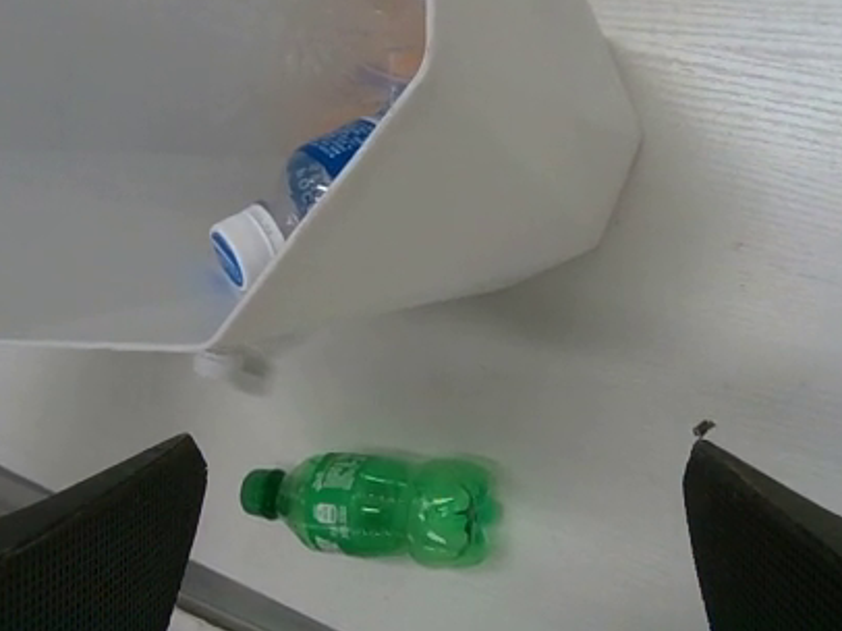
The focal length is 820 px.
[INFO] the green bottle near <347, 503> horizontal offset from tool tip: left: 6.7 cm
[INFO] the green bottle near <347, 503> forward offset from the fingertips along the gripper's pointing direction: 14.4 cm
